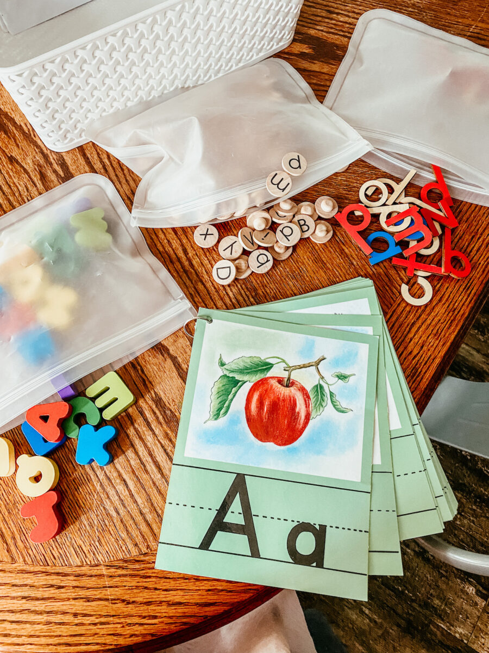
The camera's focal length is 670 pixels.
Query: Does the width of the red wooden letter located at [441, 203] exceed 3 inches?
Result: No
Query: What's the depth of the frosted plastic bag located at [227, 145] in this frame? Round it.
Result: Approximately 24 inches
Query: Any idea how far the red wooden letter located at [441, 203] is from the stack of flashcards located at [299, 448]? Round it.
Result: Approximately 11 inches
